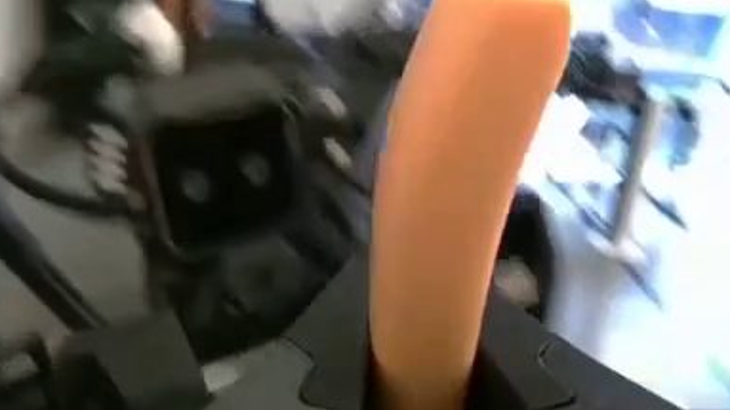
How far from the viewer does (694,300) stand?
10.443 feet

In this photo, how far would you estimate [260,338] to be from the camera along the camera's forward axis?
0.190 m

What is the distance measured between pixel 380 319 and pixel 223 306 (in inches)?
4.96

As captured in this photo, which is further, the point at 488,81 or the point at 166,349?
the point at 166,349

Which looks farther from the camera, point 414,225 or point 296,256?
point 296,256

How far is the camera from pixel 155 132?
0.564 feet

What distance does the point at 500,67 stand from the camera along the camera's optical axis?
0.192 feet

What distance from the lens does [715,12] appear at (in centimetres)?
360.8

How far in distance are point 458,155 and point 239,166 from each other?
0.130m

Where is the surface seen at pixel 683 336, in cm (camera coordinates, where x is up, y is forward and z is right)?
(-58.8, 282.2, 142.8)

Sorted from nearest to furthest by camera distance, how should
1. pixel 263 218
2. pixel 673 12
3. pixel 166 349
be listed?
pixel 166 349, pixel 263 218, pixel 673 12

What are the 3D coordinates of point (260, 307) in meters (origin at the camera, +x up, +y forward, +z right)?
(-0.031, 0.190, -0.032)

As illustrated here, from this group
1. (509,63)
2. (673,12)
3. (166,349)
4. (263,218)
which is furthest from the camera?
(673,12)

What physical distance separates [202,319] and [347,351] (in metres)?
0.126

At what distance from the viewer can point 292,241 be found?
19.9cm

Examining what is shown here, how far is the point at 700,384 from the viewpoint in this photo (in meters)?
2.466

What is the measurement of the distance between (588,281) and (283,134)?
3.319m

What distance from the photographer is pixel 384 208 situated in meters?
0.068

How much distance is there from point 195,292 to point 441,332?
0.133 metres

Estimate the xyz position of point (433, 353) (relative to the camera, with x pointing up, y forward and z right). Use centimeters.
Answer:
(-1.7, 7.2, 0.8)

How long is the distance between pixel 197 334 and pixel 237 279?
20mm

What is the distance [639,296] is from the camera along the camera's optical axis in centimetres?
316.1

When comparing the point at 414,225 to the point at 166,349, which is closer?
the point at 414,225
